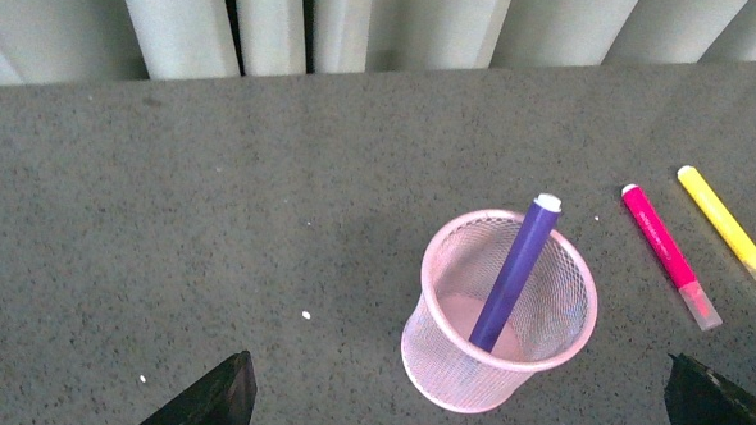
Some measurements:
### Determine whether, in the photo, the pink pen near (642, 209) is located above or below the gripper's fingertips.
above

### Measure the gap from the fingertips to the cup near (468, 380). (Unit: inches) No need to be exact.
6 inches

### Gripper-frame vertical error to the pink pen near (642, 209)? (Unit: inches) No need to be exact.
4 inches down

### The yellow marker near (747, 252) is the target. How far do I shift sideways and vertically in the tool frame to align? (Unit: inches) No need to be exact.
11 inches right and 5 inches down

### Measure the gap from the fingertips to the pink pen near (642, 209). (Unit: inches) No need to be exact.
15 inches

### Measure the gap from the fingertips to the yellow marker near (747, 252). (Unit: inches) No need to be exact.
17 inches

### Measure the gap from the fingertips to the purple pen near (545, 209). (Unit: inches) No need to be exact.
7 inches

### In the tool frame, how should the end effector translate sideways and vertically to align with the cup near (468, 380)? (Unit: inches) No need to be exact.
1 inch right and 4 inches down

